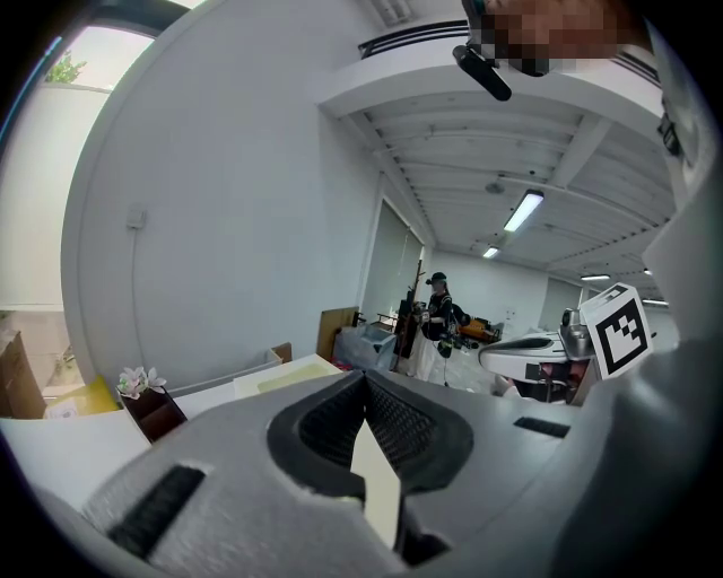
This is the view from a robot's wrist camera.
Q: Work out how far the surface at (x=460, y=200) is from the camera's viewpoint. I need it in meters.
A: around 2.462 meters
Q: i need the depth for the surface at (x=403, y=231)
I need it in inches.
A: around 137.5 inches
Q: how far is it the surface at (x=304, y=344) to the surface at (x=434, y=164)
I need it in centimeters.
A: around 252.3 centimeters
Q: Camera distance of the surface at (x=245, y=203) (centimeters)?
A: around 79.4 centimeters
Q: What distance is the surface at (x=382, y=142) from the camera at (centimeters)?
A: around 156.2 centimeters
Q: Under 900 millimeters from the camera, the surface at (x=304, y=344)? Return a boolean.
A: false
